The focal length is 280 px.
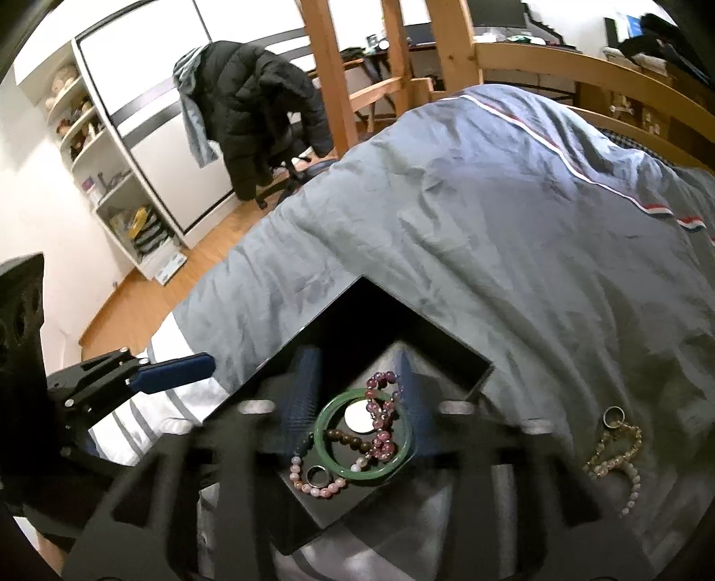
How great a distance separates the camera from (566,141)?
28.2cm

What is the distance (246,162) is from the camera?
111.6 cm

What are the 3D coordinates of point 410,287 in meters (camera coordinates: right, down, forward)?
(0.049, -0.002, 0.252)

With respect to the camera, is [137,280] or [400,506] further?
[137,280]

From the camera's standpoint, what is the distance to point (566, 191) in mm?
267

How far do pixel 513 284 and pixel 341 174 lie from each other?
23.4 centimetres

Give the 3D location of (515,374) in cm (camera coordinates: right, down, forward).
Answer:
(12.1, 6.5, 18.2)

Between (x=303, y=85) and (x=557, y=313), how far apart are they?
118.6cm

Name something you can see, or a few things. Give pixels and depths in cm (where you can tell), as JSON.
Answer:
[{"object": "black jacket", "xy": [264, 112], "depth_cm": 93.9}, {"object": "dark pink bead bracelet", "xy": [380, 409]}, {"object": "ring", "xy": [605, 419]}, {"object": "black open box", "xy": [452, 344], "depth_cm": 16.5}, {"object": "green bangle", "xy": [330, 463]}, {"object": "pale pink bead bracelet", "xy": [313, 487]}]

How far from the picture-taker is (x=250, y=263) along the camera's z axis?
288mm

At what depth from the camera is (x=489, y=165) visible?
0.950ft

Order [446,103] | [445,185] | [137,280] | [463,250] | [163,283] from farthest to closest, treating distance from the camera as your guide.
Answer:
[137,280], [163,283], [446,103], [445,185], [463,250]

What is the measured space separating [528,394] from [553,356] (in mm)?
35

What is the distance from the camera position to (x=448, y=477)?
0.507ft

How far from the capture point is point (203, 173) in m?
1.603

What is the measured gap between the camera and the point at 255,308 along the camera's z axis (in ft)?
0.867

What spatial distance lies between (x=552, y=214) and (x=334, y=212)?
0.837 ft

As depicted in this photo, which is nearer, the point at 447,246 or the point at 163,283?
the point at 447,246
